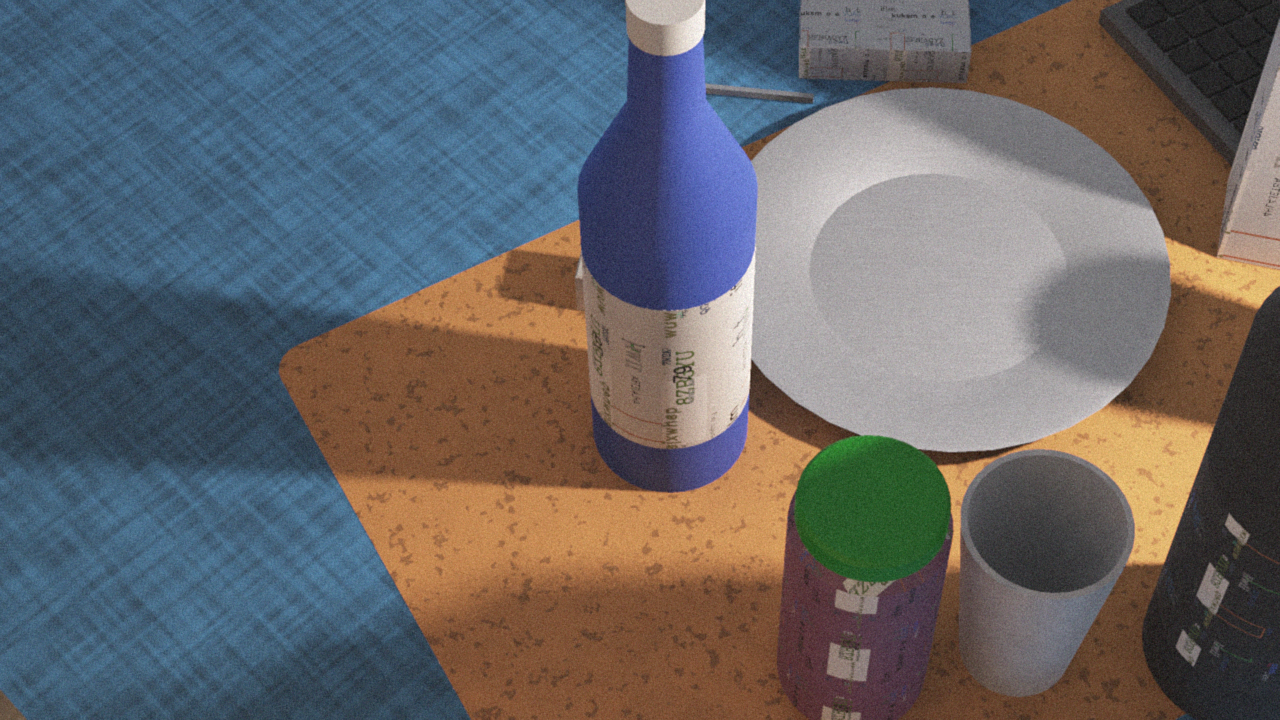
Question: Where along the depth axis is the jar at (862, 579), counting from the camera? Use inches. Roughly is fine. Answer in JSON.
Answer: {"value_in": 34}

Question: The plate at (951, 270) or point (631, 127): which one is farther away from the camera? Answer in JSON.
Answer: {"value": "plate at (951, 270)"}

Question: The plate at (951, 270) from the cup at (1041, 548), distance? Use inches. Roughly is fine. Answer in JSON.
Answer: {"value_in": 8}

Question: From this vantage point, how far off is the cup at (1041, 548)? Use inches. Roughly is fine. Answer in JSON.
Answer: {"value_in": 39}

